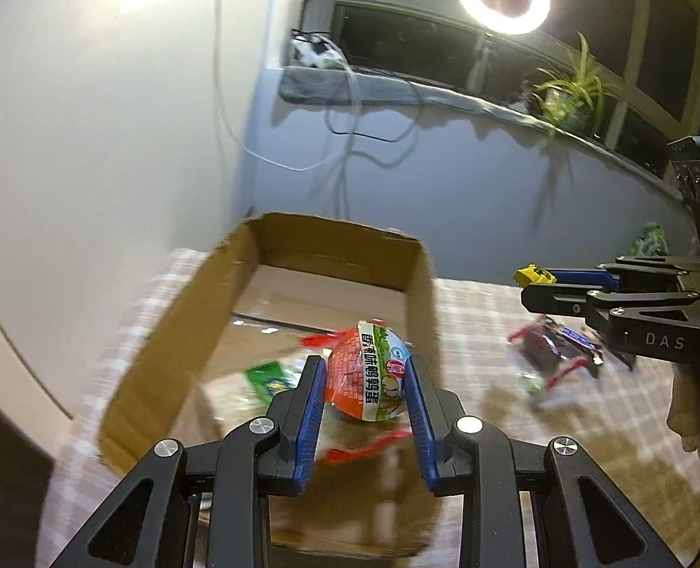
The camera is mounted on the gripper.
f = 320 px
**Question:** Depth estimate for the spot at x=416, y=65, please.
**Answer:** 113.3 centimetres

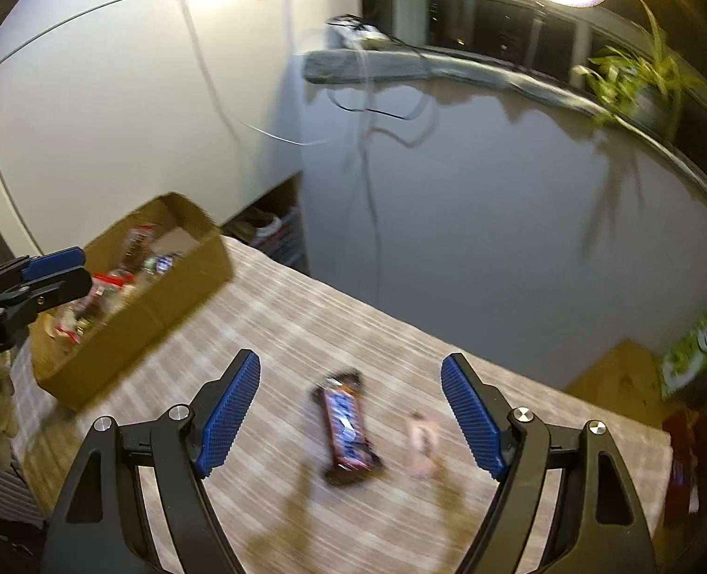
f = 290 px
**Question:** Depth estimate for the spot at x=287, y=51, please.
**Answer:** 46.8 centimetres

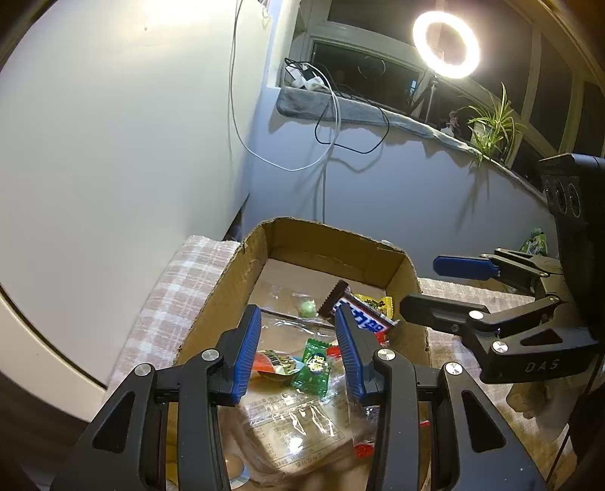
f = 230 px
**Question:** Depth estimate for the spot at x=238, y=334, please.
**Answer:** 9.3 centimetres

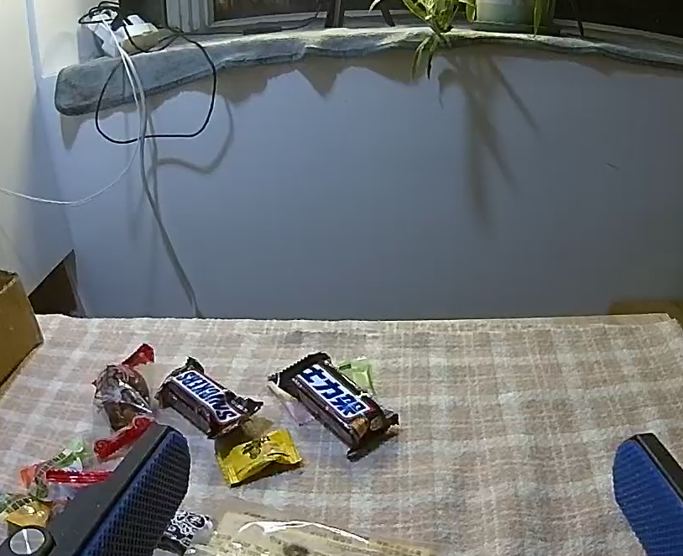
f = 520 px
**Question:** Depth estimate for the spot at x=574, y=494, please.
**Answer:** 24.4 centimetres

